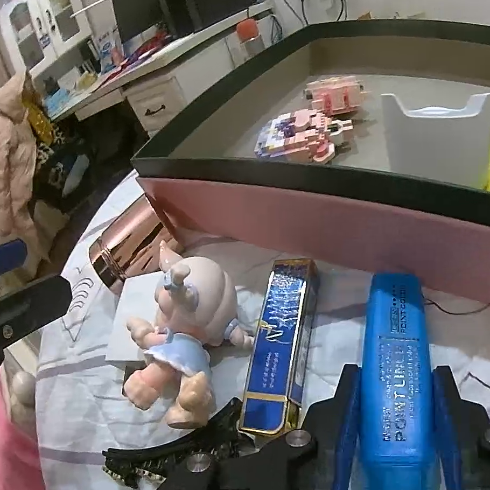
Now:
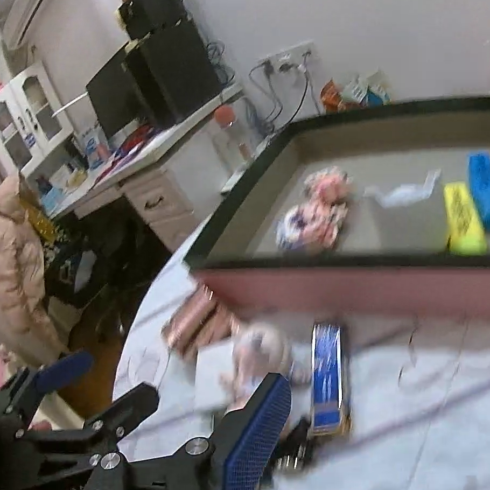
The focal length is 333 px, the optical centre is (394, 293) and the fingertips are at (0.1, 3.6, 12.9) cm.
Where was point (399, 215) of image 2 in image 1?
[424, 135]
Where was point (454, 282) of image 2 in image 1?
[483, 246]
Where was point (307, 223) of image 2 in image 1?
[297, 132]
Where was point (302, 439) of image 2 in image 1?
[227, 434]
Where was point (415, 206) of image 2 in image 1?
[451, 125]
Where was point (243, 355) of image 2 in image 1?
[162, 294]
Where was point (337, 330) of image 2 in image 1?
[303, 281]
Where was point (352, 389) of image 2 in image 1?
[308, 374]
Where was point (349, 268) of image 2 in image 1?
[339, 193]
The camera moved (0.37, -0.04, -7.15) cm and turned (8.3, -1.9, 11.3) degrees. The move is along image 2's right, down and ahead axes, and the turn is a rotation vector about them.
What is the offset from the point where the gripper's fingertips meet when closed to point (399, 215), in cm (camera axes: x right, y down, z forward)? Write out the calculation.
In image 1: (424, 135)
Lens distortion: too large to triangulate
Estimated depth ≈ 21.7 cm
Right of the camera = (x - centre x) * depth / focal length = (399 - 394) * 21.7 / 333 = 0.3 cm
Down from the camera = (y - centre y) * depth / focal length = (215 - 293) * 21.7 / 333 = -5.1 cm
From the fingertips = (right, down, depth) - fingertips = (0.3, -5.1, 21.7) - (0.1, 3.6, 12.9) = (0.2, -8.7, 8.8) cm
Would closing now pinch that exact spot? no
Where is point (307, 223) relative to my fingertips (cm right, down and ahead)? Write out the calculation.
In image 1: (297, 132)
Lens distortion: too large to triangulate
Estimated depth ≈ 26.7 cm
Right of the camera ≈ -7.3 cm
Down from the camera ≈ -5.8 cm
From the fingertips = (right, down, depth) - fingertips = (-7.3, -5.8, 26.7) - (0.1, 3.6, 12.9) = (-7.4, -9.4, 13.8) cm
Would closing now pinch that exact spot? no
